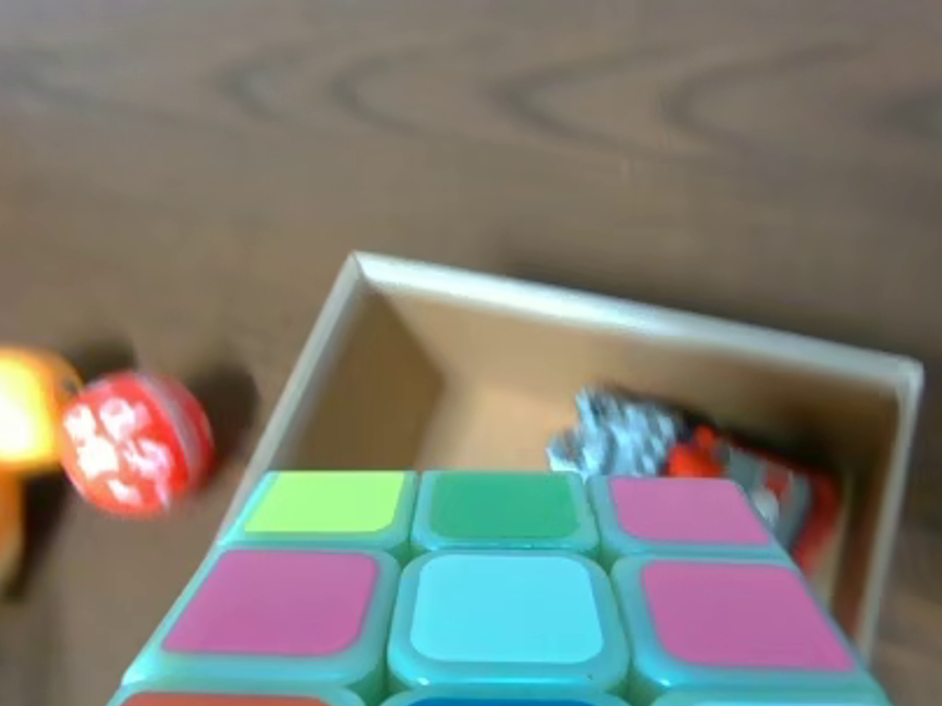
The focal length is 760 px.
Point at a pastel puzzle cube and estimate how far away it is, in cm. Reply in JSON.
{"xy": [509, 613], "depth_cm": 7.7}
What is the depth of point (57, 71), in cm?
53.3
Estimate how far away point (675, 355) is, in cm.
23.9
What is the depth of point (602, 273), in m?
0.356
